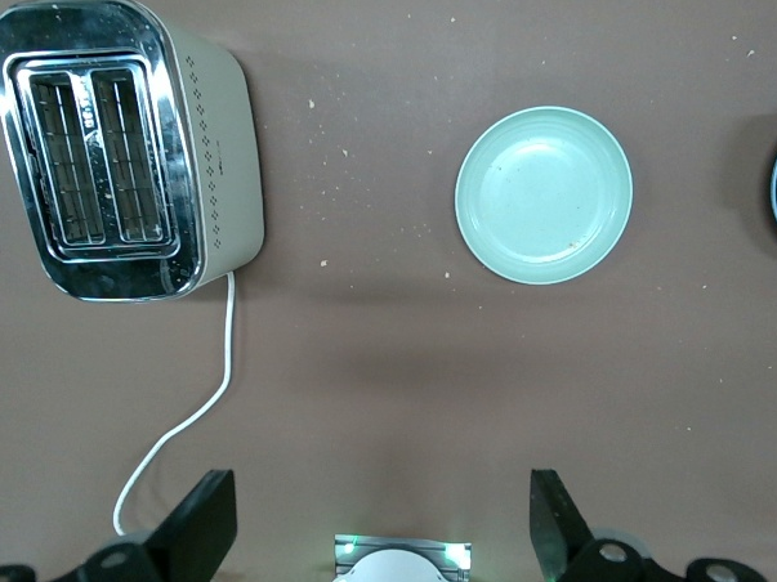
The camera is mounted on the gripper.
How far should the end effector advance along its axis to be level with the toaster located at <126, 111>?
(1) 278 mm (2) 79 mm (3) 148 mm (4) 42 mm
1
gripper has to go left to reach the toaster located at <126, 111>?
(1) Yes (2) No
1
